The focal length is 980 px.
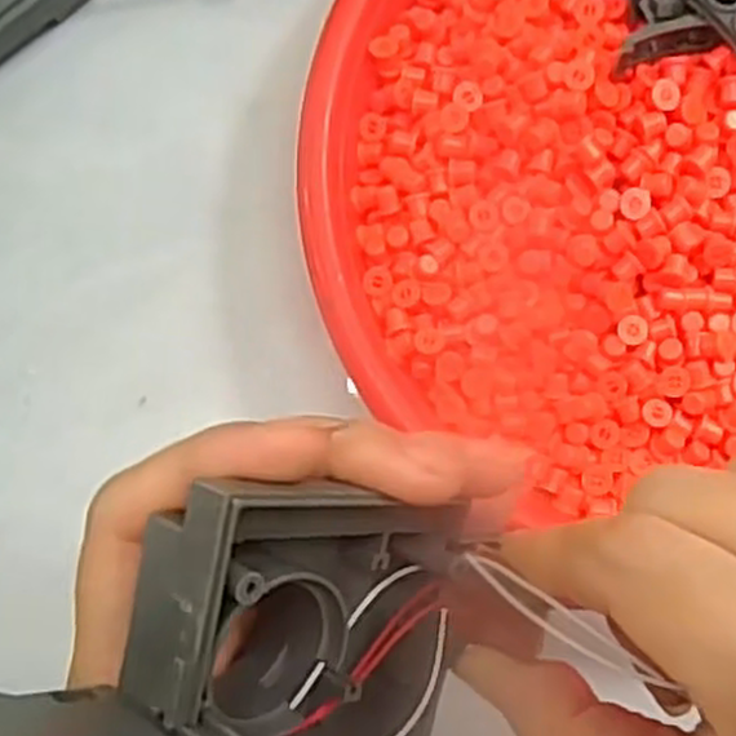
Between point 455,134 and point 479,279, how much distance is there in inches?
1.79

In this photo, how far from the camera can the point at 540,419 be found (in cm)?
29.3

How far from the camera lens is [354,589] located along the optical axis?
7.91 inches

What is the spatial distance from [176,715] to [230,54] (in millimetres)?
258

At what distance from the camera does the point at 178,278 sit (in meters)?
0.34

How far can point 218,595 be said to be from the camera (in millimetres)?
153

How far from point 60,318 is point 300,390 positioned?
9.6 centimetres

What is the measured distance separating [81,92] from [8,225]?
5.4 cm

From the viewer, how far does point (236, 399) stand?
327 mm

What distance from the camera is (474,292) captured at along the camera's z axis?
0.969 feet

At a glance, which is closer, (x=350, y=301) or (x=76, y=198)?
(x=350, y=301)

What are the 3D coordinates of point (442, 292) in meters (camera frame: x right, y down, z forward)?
(0.023, -0.023, 0.297)

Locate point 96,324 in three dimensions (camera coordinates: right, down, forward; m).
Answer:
(-0.093, -0.014, 0.348)

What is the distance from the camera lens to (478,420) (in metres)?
0.29

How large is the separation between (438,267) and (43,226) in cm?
14.8

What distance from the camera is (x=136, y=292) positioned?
0.35 meters

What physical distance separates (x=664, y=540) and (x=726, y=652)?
0.070ft

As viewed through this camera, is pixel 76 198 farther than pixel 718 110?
Yes

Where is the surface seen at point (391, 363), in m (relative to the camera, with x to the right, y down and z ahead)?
(0.008, -0.001, 0.296)

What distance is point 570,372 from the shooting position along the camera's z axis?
29.1 cm
